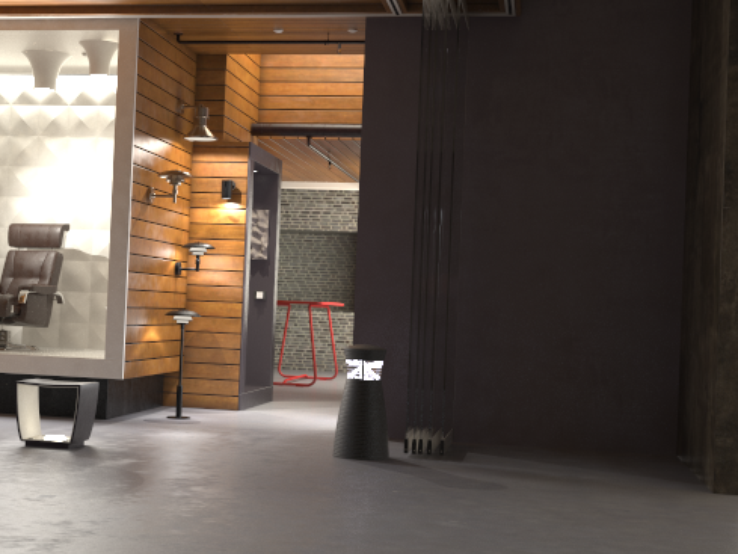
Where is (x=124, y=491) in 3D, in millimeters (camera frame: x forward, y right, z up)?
(6300, -1165, -1022)

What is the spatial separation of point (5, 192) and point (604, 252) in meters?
5.36

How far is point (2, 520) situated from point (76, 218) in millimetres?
6514

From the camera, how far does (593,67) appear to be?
9.53 m

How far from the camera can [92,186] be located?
1157cm

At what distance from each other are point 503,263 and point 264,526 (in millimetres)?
4420

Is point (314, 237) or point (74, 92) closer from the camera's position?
point (74, 92)

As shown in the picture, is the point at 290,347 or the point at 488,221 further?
the point at 290,347

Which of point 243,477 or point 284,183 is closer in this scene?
point 243,477

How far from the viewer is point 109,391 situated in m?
10.0

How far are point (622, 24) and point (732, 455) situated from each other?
3.45 m

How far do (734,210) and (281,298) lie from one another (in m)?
13.3

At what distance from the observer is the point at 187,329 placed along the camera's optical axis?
11471 millimetres

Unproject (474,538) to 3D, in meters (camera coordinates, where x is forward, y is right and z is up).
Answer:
(5.53, 0.43, -1.07)

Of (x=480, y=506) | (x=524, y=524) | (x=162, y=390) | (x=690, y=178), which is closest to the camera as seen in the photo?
(x=524, y=524)

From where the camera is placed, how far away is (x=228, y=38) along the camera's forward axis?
1079cm

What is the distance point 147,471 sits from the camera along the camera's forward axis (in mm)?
7068

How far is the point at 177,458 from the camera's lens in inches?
305

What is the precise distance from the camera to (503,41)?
9.62 meters

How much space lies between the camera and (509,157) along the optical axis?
959 centimetres

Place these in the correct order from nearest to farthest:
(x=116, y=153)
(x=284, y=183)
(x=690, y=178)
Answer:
1. (x=690, y=178)
2. (x=116, y=153)
3. (x=284, y=183)

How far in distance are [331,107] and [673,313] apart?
456cm

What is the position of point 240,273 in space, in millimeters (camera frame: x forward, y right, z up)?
(11424, -1103, 26)
